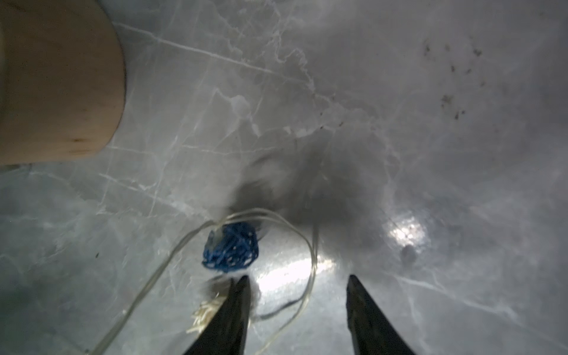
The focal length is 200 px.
- Distance of the point at (423,129) from the lens? Measure in metres. Return JSON.
- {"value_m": 0.100}
- Estimate the real-world distance between the point at (381,87) and the point at (96,242). Measure in metres. Return JSON.
- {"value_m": 0.225}
- What distance separates the point at (96,242) from the camera? Measure in metres. Return JSON.
- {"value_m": 0.155}
